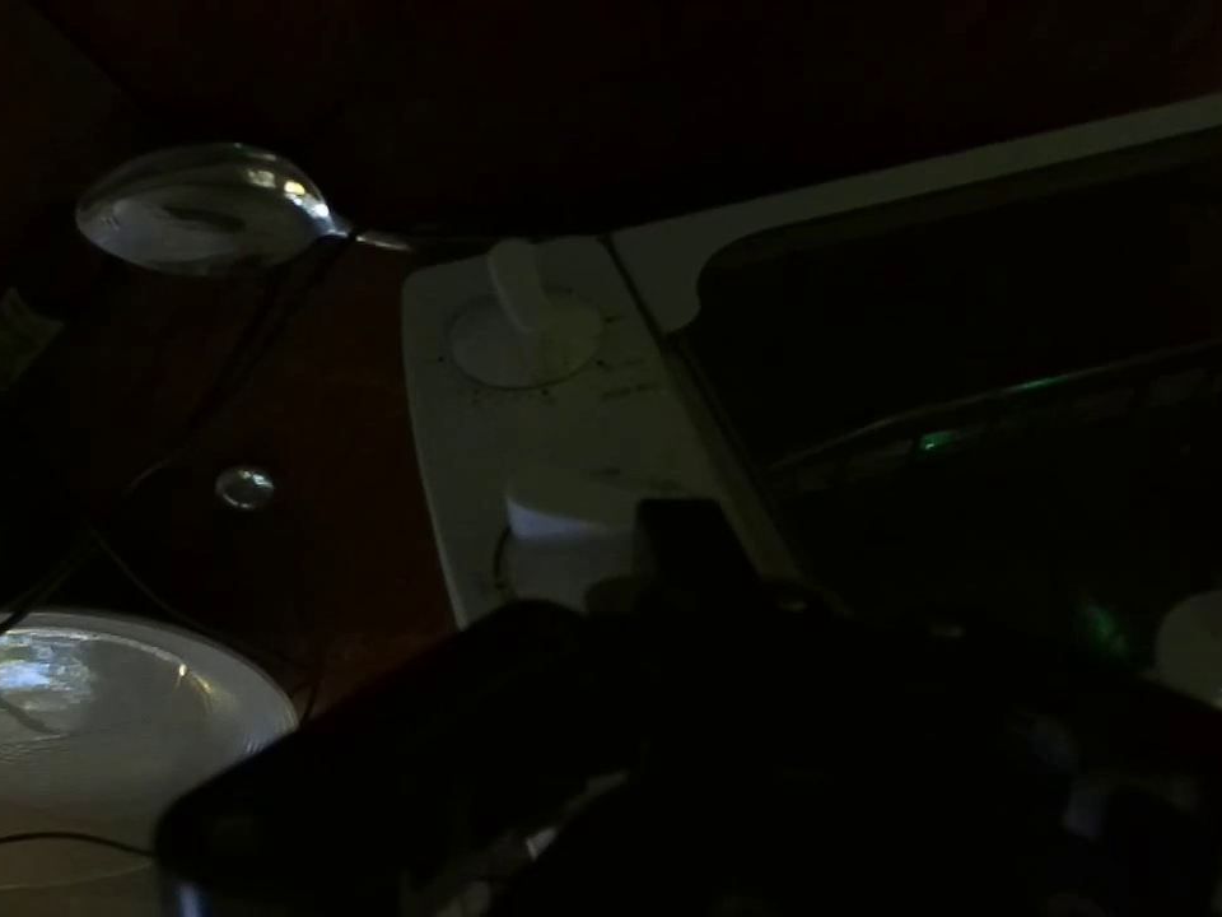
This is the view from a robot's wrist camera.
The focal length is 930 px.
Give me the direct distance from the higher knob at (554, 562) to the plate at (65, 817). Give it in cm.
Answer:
36.0 centimeters
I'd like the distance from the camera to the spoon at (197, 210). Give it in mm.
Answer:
245 millimeters
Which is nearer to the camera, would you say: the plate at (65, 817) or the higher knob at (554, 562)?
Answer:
the higher knob
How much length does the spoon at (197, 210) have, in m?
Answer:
0.064 meters
